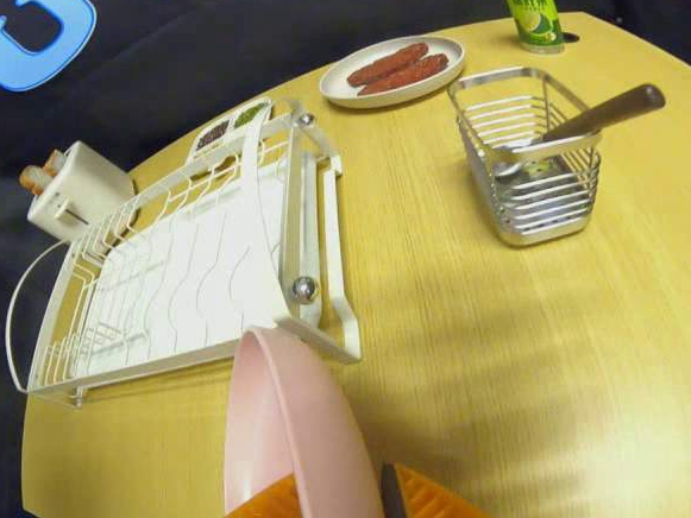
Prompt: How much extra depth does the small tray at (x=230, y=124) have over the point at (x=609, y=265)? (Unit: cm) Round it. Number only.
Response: 36

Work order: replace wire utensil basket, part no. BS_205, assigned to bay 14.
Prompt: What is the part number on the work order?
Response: The part number is BS_205.

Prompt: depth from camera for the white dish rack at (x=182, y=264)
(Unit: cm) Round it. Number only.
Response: 42

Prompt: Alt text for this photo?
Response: A robot gripper holds a pink dish beside a drying rack on a wooden table, with a toaster, a plate of food and a metal basket nearby.

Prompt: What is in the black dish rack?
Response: The dish rack is white, not black, and it looks empty.

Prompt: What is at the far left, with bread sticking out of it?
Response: A toaster

